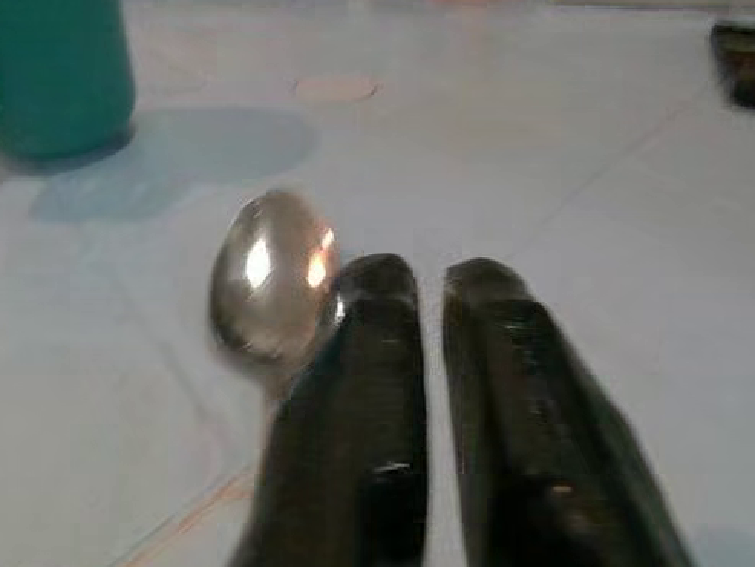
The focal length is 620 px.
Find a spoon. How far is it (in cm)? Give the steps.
Location: (274, 310)
Opposite edges: (225, 347), (326, 222)
Apparent size = √((326 − 225)² + (347 − 222)²) = 161 px
Real size ≈ 5.1 cm
Distance = focal length × real size ÷ apparent size = 620 × 5.1 ÷ 161 = 19.6 cm
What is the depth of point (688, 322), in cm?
19.7
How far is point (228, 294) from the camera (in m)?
0.186
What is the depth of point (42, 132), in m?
0.254
